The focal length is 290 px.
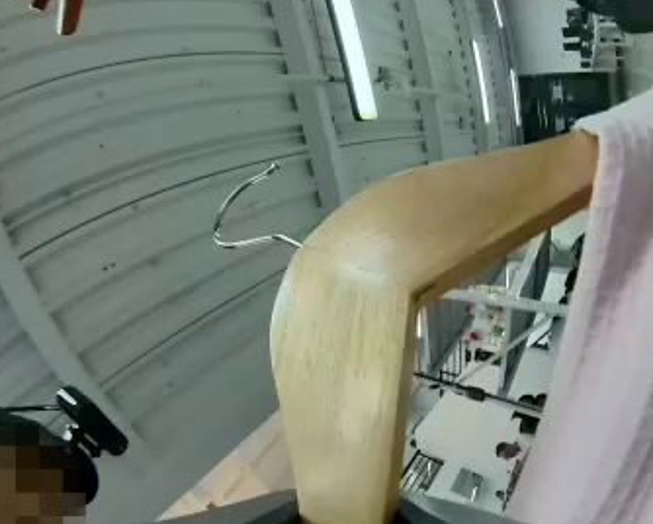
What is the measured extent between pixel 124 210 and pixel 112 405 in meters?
1.026

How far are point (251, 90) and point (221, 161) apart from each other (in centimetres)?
54.4

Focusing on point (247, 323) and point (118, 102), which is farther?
point (247, 323)

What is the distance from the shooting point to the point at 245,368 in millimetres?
1922

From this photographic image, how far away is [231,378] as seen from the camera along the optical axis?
1.846 meters

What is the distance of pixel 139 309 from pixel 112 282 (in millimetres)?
204

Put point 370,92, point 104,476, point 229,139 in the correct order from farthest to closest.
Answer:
point 370,92, point 229,139, point 104,476

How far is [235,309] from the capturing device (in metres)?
1.889

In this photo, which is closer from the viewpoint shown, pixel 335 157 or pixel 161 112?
pixel 161 112

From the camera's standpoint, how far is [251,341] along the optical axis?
196.0 cm

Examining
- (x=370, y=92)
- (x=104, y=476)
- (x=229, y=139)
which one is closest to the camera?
(x=104, y=476)

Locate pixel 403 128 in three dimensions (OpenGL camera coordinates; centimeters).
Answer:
(81.0, 149.2, -321.0)

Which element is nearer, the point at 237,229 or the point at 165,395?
the point at 165,395

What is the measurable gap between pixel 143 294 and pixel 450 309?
5.818ft

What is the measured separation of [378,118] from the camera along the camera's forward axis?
9.455 feet

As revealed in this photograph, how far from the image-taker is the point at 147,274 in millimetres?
1506

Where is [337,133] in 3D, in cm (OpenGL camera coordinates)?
(7.8, 106.6, -248.5)

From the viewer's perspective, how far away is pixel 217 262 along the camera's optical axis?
1.801m

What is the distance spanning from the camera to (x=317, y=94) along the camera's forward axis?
208.7cm

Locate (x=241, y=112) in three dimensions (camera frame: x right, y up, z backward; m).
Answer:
(-0.538, 0.967, -1.879)

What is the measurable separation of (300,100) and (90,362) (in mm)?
2125

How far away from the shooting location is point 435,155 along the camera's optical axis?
139.77 inches

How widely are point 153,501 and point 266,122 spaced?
255.7cm
